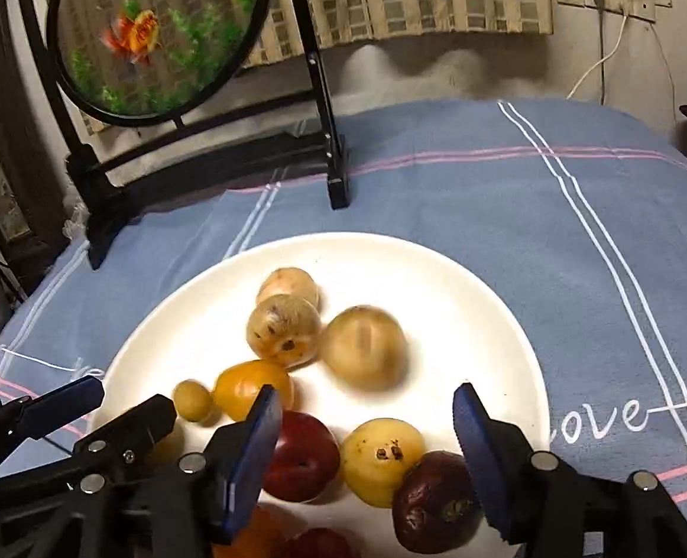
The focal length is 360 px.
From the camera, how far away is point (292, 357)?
0.19 m

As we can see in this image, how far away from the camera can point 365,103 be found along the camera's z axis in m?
0.94

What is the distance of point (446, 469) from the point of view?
0.373 feet

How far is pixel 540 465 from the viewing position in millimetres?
67

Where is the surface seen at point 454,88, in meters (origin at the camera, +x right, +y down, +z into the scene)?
(0.294, -0.530, 0.870)

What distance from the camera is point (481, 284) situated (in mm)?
186

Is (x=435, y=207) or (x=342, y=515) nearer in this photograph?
(x=342, y=515)

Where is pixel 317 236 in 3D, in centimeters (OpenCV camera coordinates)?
(-1.8, -3.0, 25.1)

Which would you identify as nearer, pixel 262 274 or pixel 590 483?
pixel 590 483

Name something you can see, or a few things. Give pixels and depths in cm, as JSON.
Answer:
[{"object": "goldfish screen", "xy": [156, 20], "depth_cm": 28.2}, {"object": "red fruit", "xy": [301, 467], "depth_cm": 13.2}]

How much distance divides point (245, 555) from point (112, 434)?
0.07 meters

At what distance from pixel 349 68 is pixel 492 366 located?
94.9 centimetres

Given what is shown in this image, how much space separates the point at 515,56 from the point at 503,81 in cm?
8.6

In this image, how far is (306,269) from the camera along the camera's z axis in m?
0.25

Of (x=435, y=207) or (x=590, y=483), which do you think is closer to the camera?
(x=590, y=483)

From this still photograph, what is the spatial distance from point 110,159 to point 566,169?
536mm

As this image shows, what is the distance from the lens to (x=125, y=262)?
0.37m

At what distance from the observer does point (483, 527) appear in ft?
0.36
